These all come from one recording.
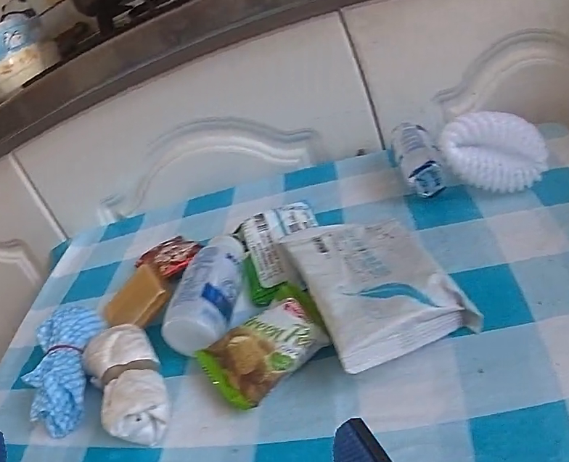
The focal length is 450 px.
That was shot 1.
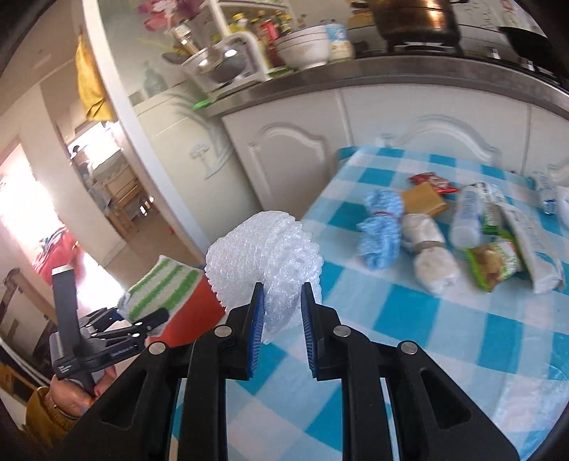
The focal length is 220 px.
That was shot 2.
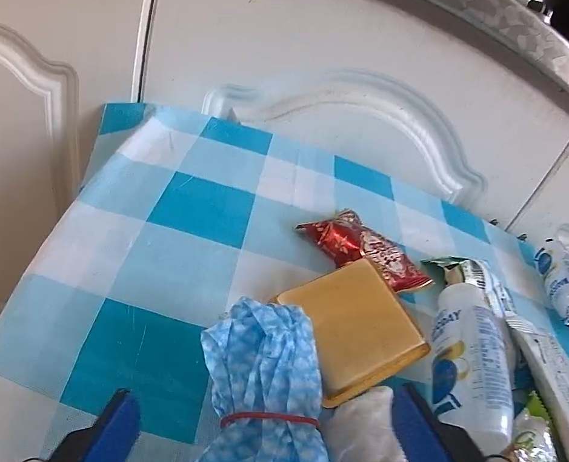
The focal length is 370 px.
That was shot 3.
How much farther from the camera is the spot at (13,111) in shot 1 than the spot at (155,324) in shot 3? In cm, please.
26.5

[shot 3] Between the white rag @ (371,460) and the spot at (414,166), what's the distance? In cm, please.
28.8

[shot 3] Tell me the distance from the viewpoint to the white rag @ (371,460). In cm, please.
10.6

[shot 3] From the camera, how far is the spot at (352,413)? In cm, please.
12.0

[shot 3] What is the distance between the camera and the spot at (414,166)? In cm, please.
33.9

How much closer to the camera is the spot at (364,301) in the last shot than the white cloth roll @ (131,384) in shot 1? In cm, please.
5.8

